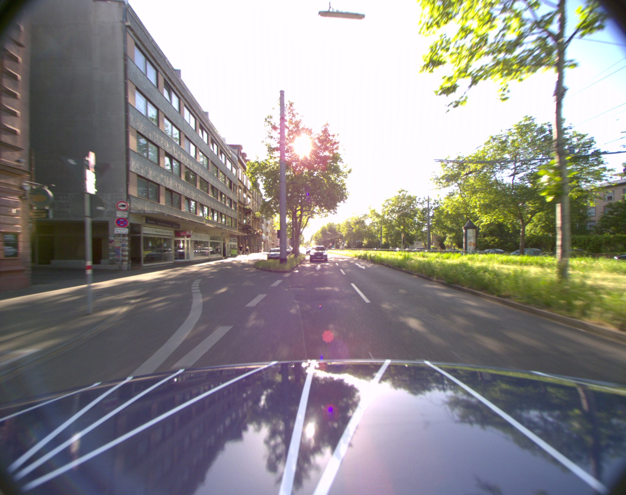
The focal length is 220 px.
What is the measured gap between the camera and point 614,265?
10.1m

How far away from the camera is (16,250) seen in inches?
308

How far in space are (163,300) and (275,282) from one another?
14.5ft

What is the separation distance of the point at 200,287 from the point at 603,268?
18334 mm

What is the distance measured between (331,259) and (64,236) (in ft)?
60.7

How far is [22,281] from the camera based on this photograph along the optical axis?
7973 millimetres

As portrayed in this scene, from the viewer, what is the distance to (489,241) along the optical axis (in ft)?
155

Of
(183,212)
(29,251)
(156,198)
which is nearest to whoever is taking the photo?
(29,251)

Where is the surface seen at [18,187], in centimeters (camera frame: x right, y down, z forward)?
(-1081, -227, 802)

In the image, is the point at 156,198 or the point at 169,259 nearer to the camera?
the point at 156,198

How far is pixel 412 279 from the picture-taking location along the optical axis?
337 inches

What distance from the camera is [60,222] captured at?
13682 millimetres

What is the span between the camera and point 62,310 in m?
6.11

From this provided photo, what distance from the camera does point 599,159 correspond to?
72.1ft

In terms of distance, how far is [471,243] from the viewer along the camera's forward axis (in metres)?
30.4

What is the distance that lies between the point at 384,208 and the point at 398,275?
56202mm

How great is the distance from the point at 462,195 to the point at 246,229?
36440mm

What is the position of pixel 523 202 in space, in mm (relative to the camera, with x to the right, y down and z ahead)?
(21964, -4939, 23099)

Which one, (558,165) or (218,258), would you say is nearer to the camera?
(558,165)

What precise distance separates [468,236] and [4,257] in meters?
39.7

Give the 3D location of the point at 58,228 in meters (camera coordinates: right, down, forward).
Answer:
(-19.73, -1.67, 16.92)

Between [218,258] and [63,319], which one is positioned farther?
[218,258]

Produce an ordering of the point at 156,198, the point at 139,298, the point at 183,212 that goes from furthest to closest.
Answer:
the point at 183,212
the point at 156,198
the point at 139,298
